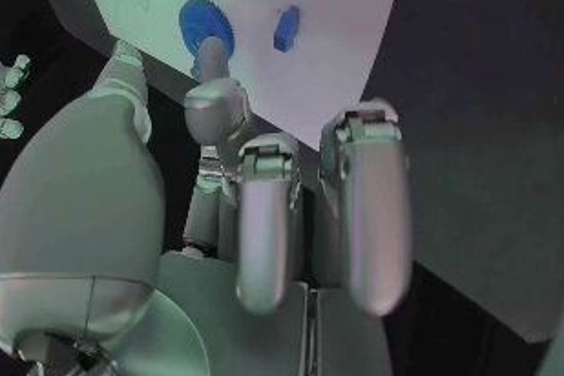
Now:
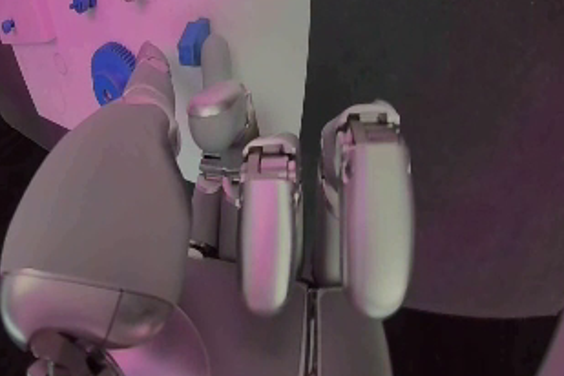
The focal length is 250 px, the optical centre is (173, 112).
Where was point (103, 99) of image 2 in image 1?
[189, 45]
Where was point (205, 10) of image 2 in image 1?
[298, 2]
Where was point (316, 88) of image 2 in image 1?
[376, 87]
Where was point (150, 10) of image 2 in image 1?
out of view
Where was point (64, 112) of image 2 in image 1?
[141, 38]
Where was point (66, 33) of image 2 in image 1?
out of view
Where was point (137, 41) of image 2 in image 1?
[229, 4]
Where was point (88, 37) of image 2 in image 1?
out of view
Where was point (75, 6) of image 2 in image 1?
out of view
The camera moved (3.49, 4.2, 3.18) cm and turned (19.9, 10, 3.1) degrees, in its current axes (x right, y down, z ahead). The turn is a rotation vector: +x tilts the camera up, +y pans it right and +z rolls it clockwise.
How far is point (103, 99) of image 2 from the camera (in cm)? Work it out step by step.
Match in image 1: (189, 45)
Lens distortion: too large to triangulate
Depth ≈ 20.8 cm
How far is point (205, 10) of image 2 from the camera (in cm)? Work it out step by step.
Match in image 1: (298, 2)
Lens distortion: too large to triangulate
Depth ≈ 14.2 cm
